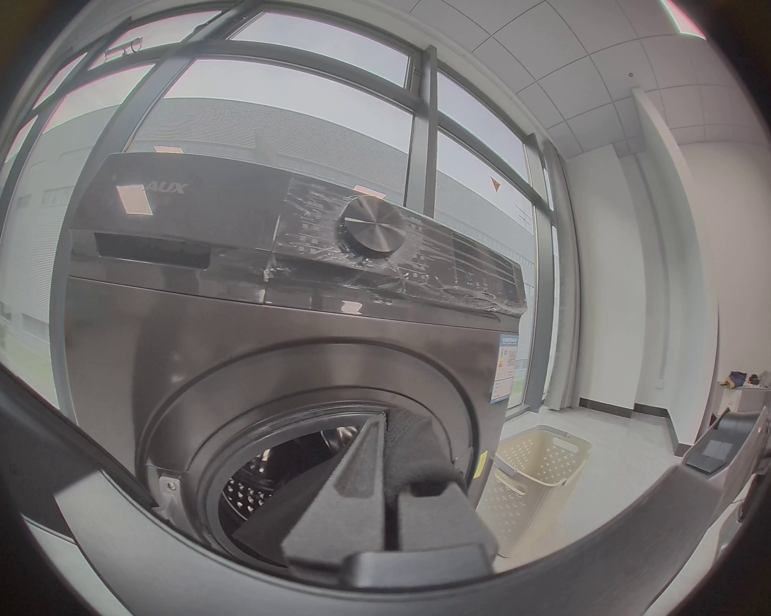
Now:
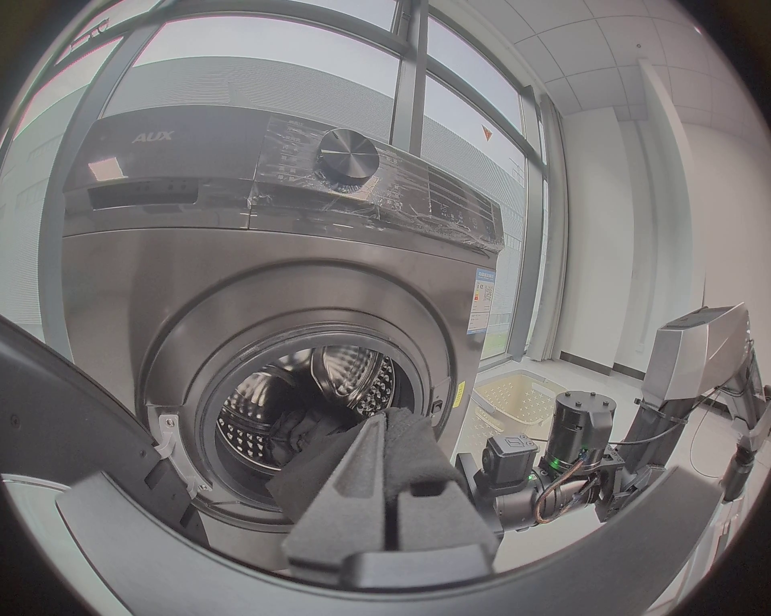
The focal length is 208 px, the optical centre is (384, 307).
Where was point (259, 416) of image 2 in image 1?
[262, 472]
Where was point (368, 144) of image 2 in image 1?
[395, 215]
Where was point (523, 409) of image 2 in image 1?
[543, 466]
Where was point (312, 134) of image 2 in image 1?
[335, 200]
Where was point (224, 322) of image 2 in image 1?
[233, 398]
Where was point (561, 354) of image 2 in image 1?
[580, 401]
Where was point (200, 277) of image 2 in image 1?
[209, 351]
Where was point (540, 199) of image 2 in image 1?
[550, 245]
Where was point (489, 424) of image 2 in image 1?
[509, 487]
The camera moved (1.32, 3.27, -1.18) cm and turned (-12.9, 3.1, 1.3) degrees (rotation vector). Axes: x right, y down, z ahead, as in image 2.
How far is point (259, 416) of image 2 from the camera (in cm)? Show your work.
Same point in image 1: (262, 472)
Lens distortion: too large to triangulate
Depth ≈ 47.3 cm
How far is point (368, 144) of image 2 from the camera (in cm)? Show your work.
Same point in image 1: (395, 215)
Lens distortion: too large to triangulate
Depth ≈ 17.4 cm
